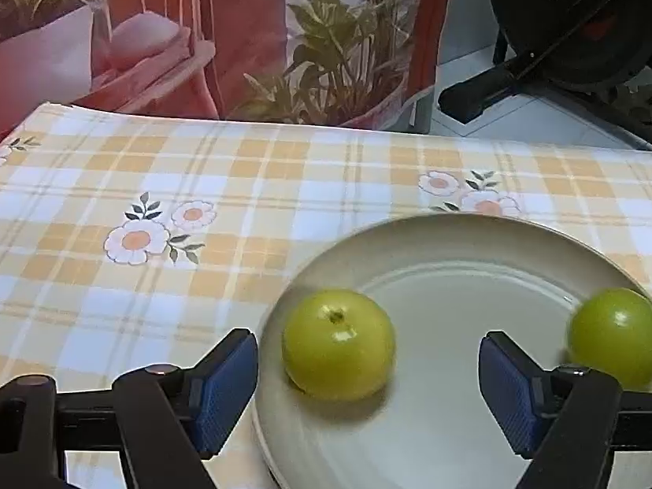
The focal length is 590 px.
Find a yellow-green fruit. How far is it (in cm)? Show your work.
Pixel: (336, 339)
Edges: (282, 344), (394, 344)
Size in pixels = 394 − 282 = 112 px
True size ≈ 4.7 cm
Distance = focal length × true size / size in pixels = 590 × 4.7 / 112 = 24.8 cm
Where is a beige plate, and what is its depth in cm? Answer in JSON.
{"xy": [454, 279], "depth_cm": 30.2}
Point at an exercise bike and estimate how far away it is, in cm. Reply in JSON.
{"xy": [585, 9], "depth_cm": 123.0}
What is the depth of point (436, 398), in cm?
25.1
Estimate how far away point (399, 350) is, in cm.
27.0
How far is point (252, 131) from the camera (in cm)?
42.7
